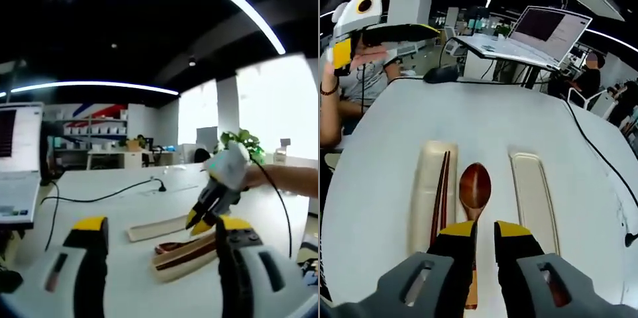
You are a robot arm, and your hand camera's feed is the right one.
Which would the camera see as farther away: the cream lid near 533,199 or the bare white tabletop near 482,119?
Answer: The bare white tabletop
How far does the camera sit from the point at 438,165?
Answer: 18.7 cm
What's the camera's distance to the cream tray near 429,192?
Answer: 16.2 cm
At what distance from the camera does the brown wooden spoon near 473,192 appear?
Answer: 16.0 cm
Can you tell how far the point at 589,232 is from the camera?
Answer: 15.6 cm
